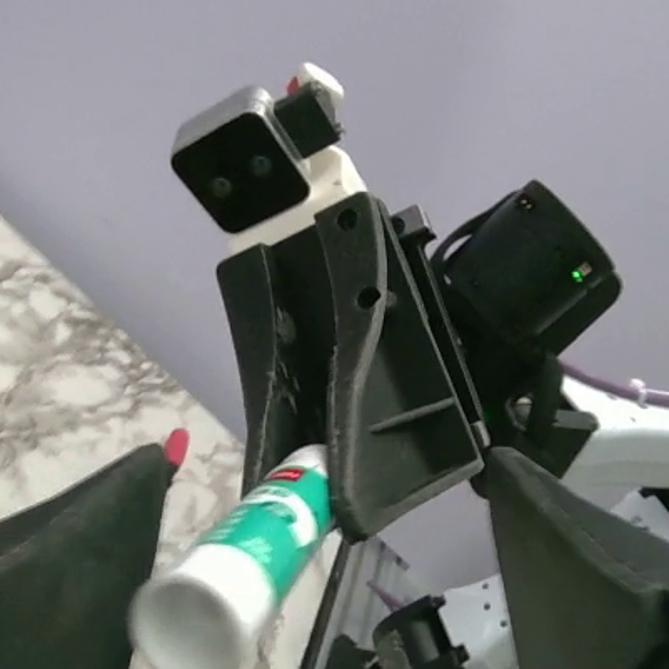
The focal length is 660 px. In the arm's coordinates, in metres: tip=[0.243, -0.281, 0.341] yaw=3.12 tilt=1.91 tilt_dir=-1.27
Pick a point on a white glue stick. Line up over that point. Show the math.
White glue stick: at (201, 614)
Where the gripper would land: (311, 477)
Offset right in the image ≈ -0.016 m
Offset up in the image ≈ -0.054 m
Image right, in the arm's axes = (cos(yaw), sin(yaw)) = (cos(3.12), sin(3.12)) = (-1.000, 0.022)
Image up, in the arm's axes = (-sin(yaw), cos(yaw)) = (-0.022, -1.000)
Move = offset right × image right + offset up × image up = -0.016 × (-1.000, 0.022) + (-0.054) × (-0.022, -1.000) = (0.017, 0.054) m
Target = tip + move = (0.243, -0.281) + (0.017, 0.054) = (0.260, -0.227) m
Length of the move = √(0.017² + 0.054²) = 0.057 m
Lined up before the move (within 0.02 m)? 0.057 ≥ 0.02, so no
